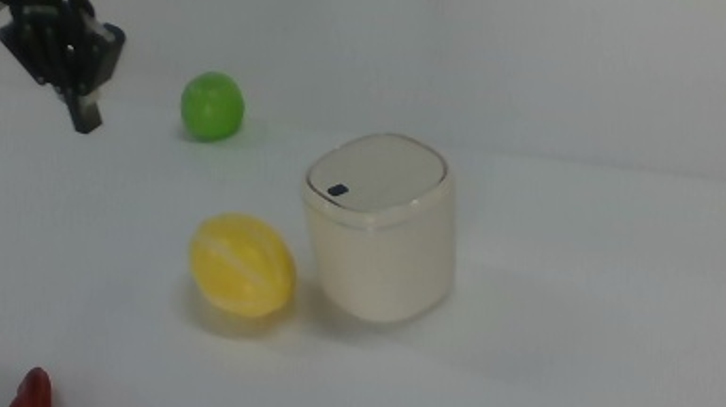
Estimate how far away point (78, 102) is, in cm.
93.2
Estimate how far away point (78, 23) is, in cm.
87.5
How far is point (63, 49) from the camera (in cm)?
89.6
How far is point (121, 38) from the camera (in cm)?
88.4
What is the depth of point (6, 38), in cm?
93.9
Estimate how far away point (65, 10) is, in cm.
87.4
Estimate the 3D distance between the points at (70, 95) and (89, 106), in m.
0.019
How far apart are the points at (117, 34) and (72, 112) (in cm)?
9.5
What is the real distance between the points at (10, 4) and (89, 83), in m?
0.087
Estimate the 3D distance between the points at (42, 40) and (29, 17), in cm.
2.0
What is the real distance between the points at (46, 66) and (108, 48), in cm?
7.2
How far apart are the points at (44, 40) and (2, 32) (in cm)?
4.9
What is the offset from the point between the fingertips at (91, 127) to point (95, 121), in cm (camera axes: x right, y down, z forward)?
0.6, -0.4, -1.7
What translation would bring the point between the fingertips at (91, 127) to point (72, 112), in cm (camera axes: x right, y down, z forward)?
-1.3, -1.2, -1.6
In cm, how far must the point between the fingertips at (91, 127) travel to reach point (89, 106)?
2.9
